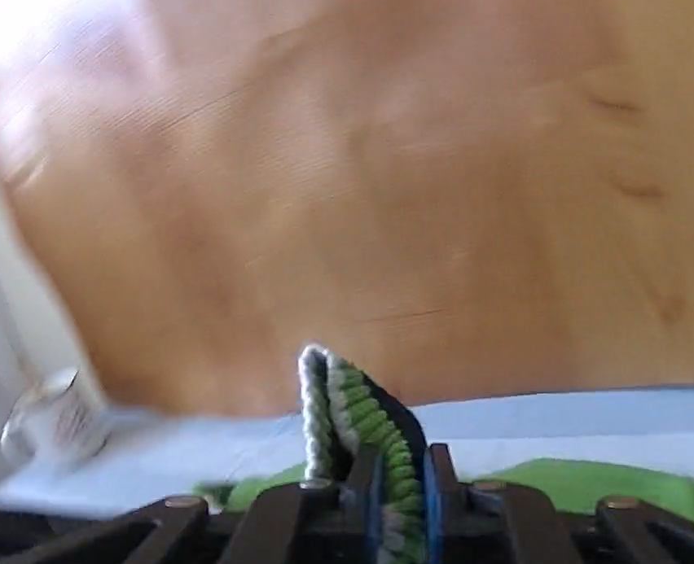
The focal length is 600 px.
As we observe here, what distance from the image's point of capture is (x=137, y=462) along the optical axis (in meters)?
0.56

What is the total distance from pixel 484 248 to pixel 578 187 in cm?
8.1

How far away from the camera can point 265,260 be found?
1.657 ft

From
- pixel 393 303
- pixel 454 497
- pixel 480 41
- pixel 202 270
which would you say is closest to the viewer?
pixel 454 497

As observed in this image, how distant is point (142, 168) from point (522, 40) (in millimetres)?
341

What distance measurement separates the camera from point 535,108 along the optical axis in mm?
346

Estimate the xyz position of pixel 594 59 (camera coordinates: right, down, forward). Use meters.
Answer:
(0.140, -0.131, 0.314)

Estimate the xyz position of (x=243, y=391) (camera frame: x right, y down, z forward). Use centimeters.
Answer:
(-10.3, 10.7, 58.8)

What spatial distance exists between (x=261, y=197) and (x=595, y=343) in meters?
0.27

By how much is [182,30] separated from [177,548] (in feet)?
1.42

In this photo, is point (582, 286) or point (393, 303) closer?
point (582, 286)

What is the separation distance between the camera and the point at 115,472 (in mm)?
559

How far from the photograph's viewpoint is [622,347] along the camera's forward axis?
0.38 m

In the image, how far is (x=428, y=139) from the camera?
0.39 m

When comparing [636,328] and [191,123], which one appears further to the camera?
[191,123]

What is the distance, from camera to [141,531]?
0.08 m

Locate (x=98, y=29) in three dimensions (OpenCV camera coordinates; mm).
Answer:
(-216, -217, 458)

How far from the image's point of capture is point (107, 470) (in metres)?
0.57

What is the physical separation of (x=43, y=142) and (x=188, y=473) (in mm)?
358

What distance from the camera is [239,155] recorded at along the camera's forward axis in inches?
18.25

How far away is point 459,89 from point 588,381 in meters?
0.22

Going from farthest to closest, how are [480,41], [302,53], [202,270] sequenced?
[202,270] → [302,53] → [480,41]

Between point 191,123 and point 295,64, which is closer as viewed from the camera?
point 295,64
